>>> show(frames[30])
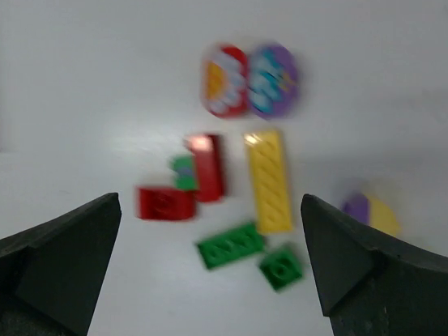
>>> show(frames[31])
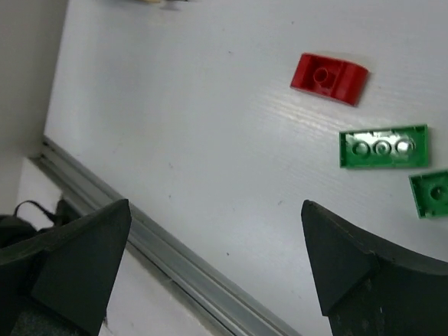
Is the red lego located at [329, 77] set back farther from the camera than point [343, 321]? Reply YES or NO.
YES

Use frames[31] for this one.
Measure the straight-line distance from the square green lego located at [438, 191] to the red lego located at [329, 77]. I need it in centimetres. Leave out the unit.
12.0

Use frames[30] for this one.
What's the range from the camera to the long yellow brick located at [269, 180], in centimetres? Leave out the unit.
30.8

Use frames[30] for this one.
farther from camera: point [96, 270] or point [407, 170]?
point [407, 170]

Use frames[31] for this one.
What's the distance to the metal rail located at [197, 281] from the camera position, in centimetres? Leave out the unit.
37.0

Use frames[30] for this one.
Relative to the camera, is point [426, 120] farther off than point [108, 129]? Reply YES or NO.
NO

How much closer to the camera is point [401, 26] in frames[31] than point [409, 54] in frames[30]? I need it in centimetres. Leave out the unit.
3.9

